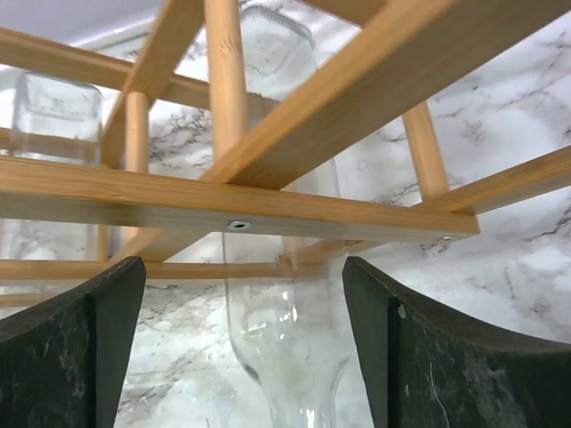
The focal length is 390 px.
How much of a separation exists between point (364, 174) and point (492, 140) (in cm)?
8.8

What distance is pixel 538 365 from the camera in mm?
49

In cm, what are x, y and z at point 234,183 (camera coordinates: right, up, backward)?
(-1.6, 0.9, -11.7)

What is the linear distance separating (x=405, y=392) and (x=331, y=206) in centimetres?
6.4

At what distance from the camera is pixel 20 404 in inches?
2.70

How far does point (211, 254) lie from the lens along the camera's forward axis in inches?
11.17

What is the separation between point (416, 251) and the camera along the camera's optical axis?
261mm

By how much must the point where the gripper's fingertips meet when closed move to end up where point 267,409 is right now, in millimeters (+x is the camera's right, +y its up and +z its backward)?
(4, -106, -99)

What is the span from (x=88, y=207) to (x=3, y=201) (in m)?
0.018

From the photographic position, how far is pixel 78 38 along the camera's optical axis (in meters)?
0.370

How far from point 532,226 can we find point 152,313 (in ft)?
0.863

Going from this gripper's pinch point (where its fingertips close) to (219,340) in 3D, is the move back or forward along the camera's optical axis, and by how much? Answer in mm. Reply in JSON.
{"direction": "forward", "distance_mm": 117}

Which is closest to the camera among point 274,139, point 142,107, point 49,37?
point 274,139

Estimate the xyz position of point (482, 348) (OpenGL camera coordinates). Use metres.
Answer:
(0.032, -0.022, -0.064)

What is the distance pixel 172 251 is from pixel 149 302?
124mm

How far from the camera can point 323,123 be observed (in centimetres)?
9.5

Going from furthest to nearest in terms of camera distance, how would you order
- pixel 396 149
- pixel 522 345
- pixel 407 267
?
pixel 396 149 → pixel 407 267 → pixel 522 345

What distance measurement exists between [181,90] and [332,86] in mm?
181

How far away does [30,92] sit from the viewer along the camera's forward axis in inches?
10.42

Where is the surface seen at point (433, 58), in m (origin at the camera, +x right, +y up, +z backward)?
(0.030, 0.032, -0.080)

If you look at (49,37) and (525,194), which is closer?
(525,194)

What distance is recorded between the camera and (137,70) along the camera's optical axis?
217 mm

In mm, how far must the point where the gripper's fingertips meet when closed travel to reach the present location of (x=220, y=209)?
44

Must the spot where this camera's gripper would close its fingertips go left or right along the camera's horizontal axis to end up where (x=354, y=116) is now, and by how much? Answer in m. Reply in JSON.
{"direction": "right", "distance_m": 0.032}

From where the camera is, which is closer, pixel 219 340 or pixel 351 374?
pixel 351 374

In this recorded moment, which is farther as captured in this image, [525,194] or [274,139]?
[525,194]

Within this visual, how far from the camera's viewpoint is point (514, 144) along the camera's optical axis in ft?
0.887
